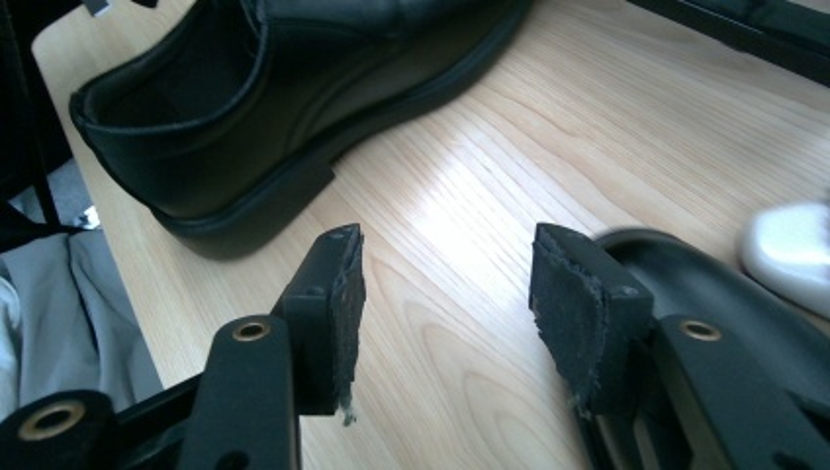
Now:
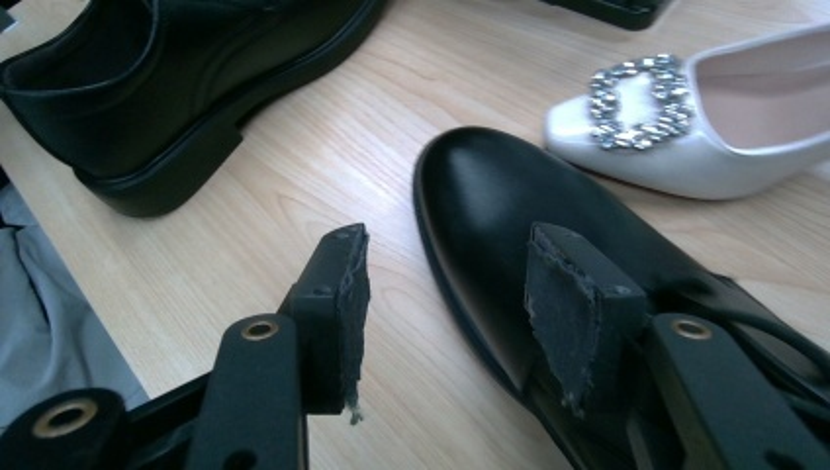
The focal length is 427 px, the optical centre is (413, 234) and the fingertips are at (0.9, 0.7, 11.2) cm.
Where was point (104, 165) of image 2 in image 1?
[182, 205]
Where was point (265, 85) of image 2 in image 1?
[369, 120]
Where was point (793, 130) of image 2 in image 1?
out of view
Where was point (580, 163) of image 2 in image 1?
[797, 299]
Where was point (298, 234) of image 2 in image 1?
[394, 315]
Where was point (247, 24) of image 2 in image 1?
[363, 55]
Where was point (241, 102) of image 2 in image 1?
[340, 139]
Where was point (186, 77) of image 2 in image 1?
[286, 115]
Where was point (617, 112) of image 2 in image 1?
out of view
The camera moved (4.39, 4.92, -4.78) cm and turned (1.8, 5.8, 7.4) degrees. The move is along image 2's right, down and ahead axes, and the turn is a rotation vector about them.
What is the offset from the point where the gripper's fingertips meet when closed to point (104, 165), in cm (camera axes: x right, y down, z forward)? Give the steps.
In image 1: (182, 205)
Lens distortion: small
Without the rotation = (182, 205) rotated by (-1.8, -5.8, -7.4) degrees = (122, 252)
Disparity in y = 252 − 165 = 87 px
Pixels from centre = 252 − 234 = 18 px
Depth = (focal length × move down − pixels from centre × move ahead) ÷ disparity = (427 × 4.92 − 18 × (-4.78)) ÷ 87 = (2100.84 − (-86.04)) ÷ 87 = 2186.88 ÷ 87 = 25.1 cm
Right of the camera ≈ -18.4 cm
Down from the camera ≈ -4.1 cm
From the fingertips = (right, down, depth) − fingertips = (-18.4, -4.1, 25.1) − (0.9, 0.7, 11.2) = (-19.3, -4.8, 13.9) cm
Between the fingers? no
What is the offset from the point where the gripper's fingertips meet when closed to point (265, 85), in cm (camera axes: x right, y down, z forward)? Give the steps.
In image 1: (369, 120)
Lens distortion: small
Without the rotation = (369, 120) rotated by (-1.8, -5.8, -7.4) degrees = (312, 142)
Disparity in y = 142 − 85 = 57 px
Pixels from centre = 142 − 234 = -92 px
Depth = (focal length × move down − pixels from centre × move ahead) ÷ disparity = (427 × 4.92 − (-92) × (-4.78)) ÷ 57 = (2100.84 − 439.76) ÷ 57 = 1661.08 ÷ 57 = 29.1 cm
Right of the camera = (x − centre x) × depth ÷ focal length = (265 − 413) × 29.1 ÷ 427 = -10.1 cm
Down from the camera = (y − centre y) × depth ÷ focal length = (85 − 234) × 29.1 ÷ 427 = -10.2 cm
From the fingertips = (right, down, depth) − fingertips = (-10.1, -10.2, 29.1) − (0.9, 0.7, 11.2) = (-11.0, -10.9, 17.9) cm
Between the fingers? no
